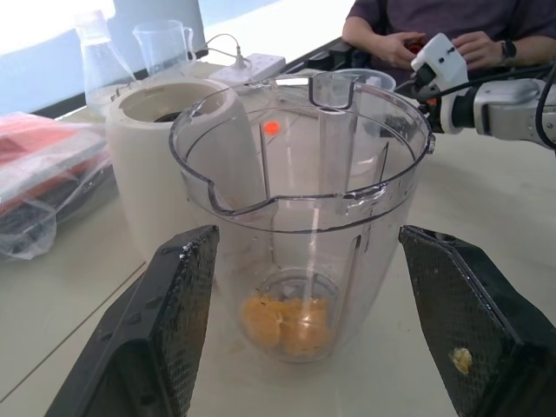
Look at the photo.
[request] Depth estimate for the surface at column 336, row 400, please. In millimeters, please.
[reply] 238 mm
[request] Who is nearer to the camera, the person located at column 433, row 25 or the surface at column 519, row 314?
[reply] the surface at column 519, row 314
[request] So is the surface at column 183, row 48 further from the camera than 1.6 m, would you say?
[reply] no
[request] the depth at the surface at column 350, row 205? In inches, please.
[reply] 5 in
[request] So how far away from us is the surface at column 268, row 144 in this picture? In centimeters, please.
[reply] 24 cm
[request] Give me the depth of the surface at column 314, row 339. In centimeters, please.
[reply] 23 cm
